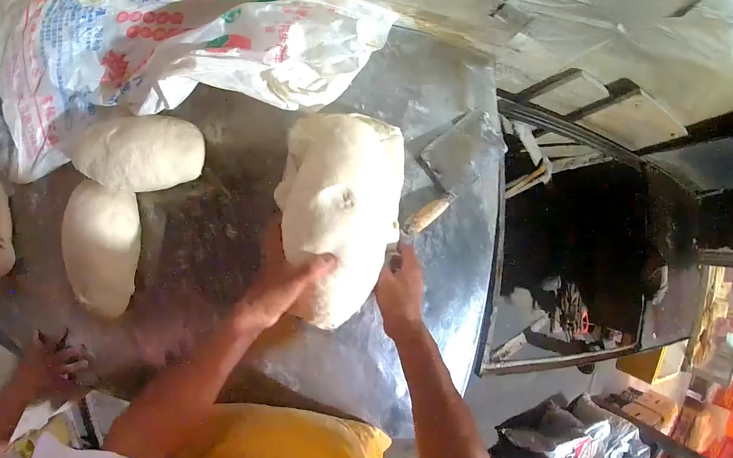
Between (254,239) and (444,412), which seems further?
(254,239)

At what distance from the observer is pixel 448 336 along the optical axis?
58.9cm

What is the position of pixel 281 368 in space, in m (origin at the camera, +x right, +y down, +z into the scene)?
(-0.135, 0.236, 0.518)

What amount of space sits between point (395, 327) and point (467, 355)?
24.2cm

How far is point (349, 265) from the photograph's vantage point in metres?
0.410

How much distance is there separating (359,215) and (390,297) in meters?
0.121

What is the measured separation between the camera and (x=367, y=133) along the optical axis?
0.446 meters

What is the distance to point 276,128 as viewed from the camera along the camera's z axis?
0.549 metres

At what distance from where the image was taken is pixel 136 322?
454 millimetres

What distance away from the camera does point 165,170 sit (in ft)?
1.354

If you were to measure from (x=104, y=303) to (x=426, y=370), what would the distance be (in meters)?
0.487

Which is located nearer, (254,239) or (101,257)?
(101,257)

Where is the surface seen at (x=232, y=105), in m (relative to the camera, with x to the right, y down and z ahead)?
(-0.225, -0.219, 0.523)

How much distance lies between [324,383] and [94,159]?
52.4 cm

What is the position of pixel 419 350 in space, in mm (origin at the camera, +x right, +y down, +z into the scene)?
(74, 158, 419)

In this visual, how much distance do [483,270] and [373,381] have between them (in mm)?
284

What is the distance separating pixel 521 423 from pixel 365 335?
4.822 ft

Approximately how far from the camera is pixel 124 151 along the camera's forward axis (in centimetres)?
38.0

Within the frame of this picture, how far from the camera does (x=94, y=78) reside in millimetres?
422

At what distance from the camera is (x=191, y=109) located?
49.4cm
